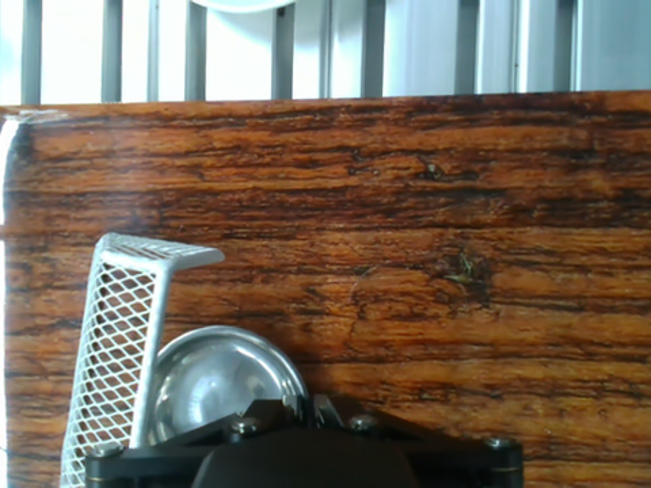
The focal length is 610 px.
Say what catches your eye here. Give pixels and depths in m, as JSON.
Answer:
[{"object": "wooden board", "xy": [490, 205], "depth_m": 0.262}]

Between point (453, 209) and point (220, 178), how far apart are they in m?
0.105

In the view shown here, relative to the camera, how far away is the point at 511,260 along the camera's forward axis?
262 millimetres

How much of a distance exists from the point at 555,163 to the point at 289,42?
4.98 inches

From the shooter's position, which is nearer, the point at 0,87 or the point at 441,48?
the point at 441,48

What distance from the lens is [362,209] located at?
269 millimetres

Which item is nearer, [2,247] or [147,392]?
[147,392]

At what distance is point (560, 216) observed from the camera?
0.849 feet

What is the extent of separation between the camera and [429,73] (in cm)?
26.6

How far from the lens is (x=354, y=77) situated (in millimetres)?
270

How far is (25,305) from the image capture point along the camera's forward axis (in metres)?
0.291

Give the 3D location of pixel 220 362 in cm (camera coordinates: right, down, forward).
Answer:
(-4.5, 5.1, 26.4)

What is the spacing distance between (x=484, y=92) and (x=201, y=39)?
0.129m

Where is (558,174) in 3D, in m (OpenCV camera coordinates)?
(0.097, -0.029, 0.258)

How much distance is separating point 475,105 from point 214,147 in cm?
11.6

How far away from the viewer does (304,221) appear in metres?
0.273

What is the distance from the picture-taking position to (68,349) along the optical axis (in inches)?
11.32

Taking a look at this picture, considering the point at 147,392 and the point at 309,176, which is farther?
the point at 309,176
